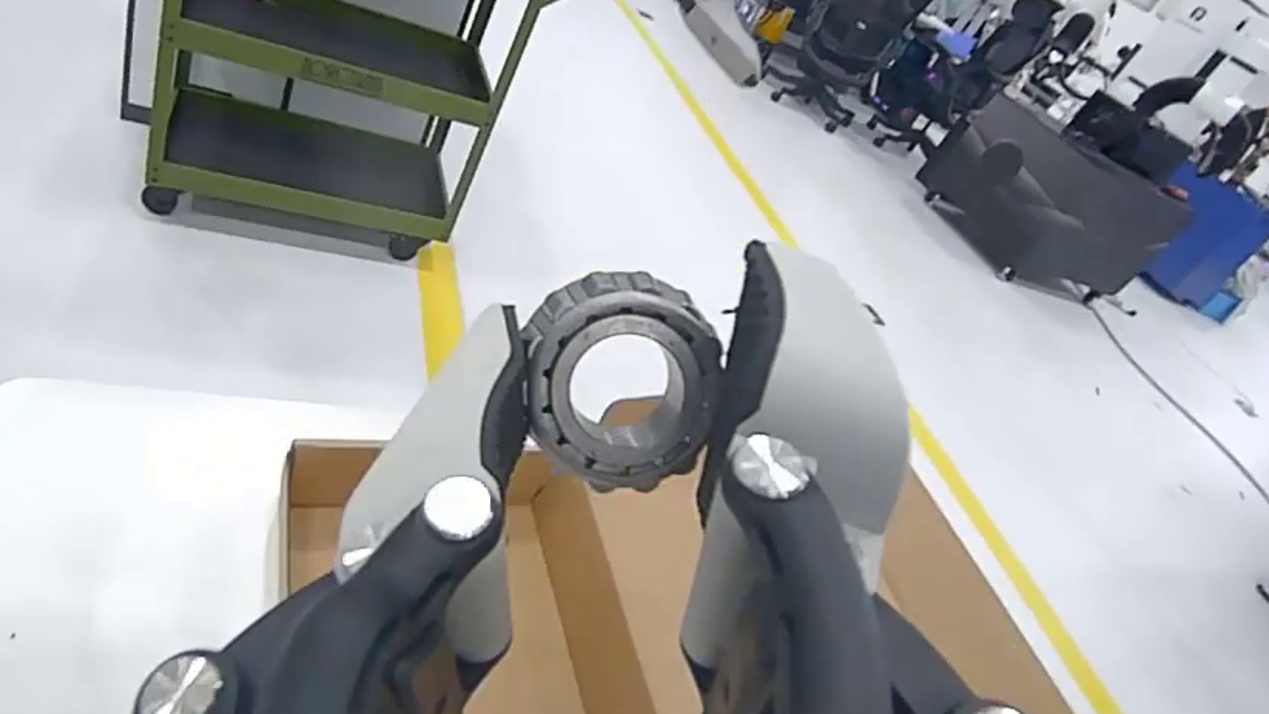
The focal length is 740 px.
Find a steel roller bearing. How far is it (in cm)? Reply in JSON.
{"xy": [595, 307], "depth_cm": 11.7}
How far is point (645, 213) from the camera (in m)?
2.316
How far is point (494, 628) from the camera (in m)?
0.092
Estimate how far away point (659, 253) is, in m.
2.173
